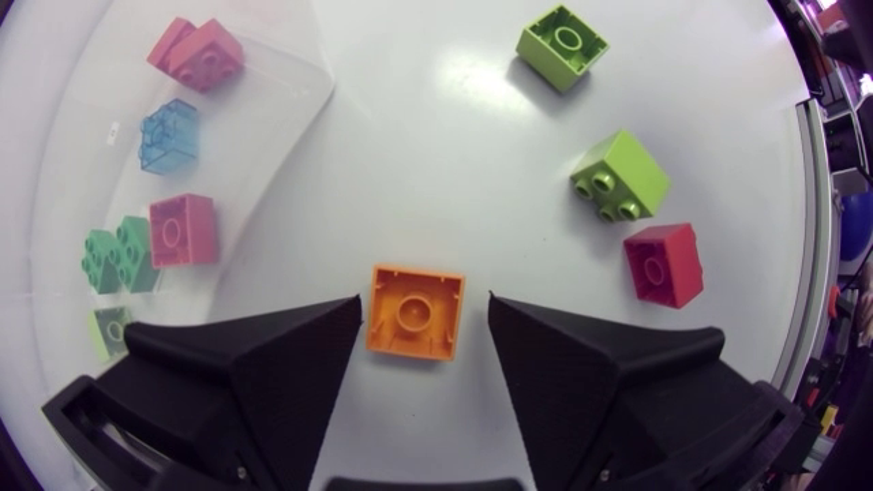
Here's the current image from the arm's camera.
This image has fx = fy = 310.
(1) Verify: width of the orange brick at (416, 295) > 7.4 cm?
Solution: No
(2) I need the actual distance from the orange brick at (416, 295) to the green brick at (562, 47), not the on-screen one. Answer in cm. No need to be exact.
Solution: About 12 cm
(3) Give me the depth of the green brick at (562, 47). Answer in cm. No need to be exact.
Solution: About 11 cm
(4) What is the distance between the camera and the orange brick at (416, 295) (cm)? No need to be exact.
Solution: About 11 cm
